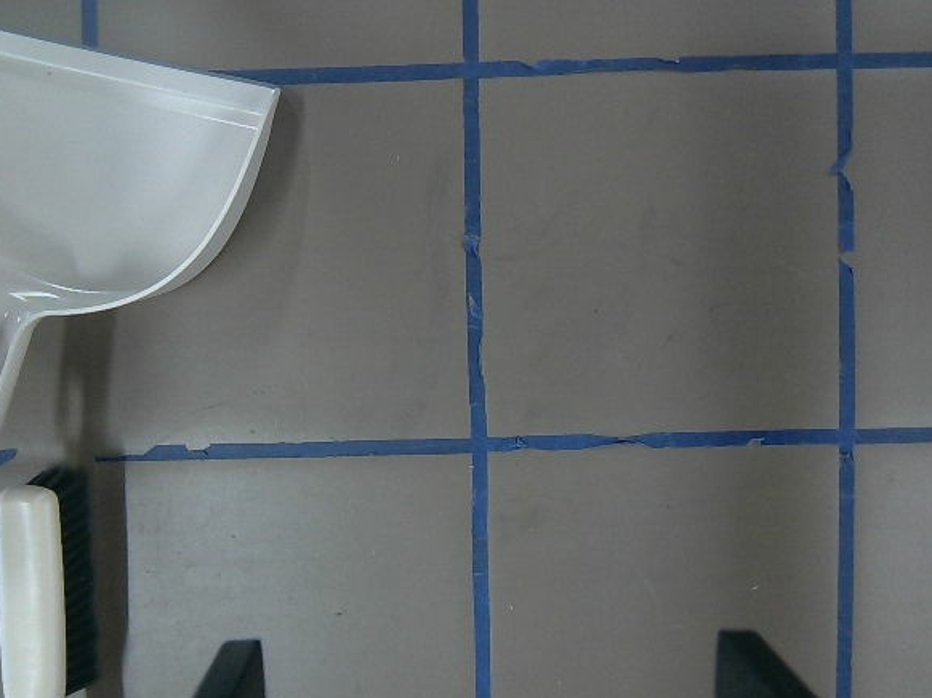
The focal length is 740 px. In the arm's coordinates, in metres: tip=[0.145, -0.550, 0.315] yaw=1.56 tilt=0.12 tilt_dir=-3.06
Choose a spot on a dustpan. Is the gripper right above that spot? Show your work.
Dustpan: at (92, 178)
Spot straight below the gripper: (456, 478)
Offset right in the image ~ -0.227 m
Offset up in the image ~ 0.197 m
Image right, in the arm's axes = (cos(yaw), sin(yaw)) = (cos(1.56), sin(1.56)) = (0.011, 1.000)
Image up, in the arm's axes = (-sin(yaw), cos(yaw)) = (-1.000, 0.011)
Move = offset right * image right + offset up * image up = -0.227 * (0.011, 1.000) + 0.197 * (-1.000, 0.011) = (-0.199, -0.225) m
Goal = tip + move = (0.145, -0.550) + (-0.199, -0.225) = (-0.054, -0.775) m
Length of the move = sqrt((-0.199)**2 + (-0.225)**2) = 0.300 m
Lined up (within 0.02 m)? 0.300 >= 0.02, so no
